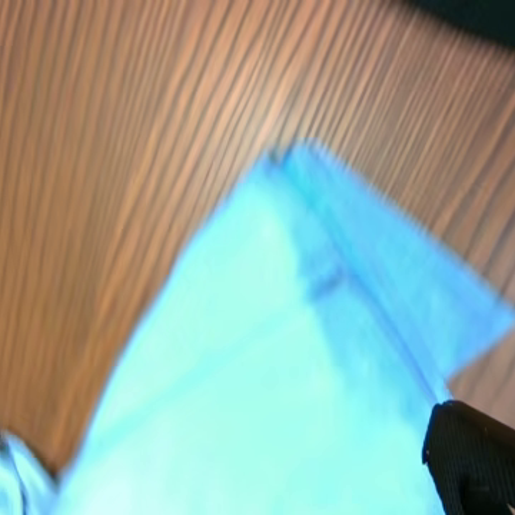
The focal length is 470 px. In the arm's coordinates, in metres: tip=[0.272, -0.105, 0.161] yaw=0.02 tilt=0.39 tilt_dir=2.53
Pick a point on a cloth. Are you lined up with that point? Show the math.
Cloth: at (321, 315)
Going straight down, the gripper lands at: (310, 260)
Error right in the picture ≈ 0.007 m
Error up in the picture ≈ -0.030 m
Picture right, in the arm's axes = (cos(yaw), sin(yaw)) = (cos(0.02), sin(0.02)) = (1.000, 0.020)
Picture up, in the arm's axes = (-sin(yaw), cos(yaw)) = (-0.020, 1.000)
Move = error right × picture right + error up × picture up = 0.007 × (1.000, 0.020) + (-0.030) × (-0.020, 1.000) = (0.008, -0.030) m
Target = tip + move = (0.272, -0.105) + (0.008, -0.030) = (0.280, -0.135) m
Length of the move = √(0.008² + (-0.030)²) = 0.031 m
Lined up (within 0.02 m)? 0.031 ≥ 0.02, so no
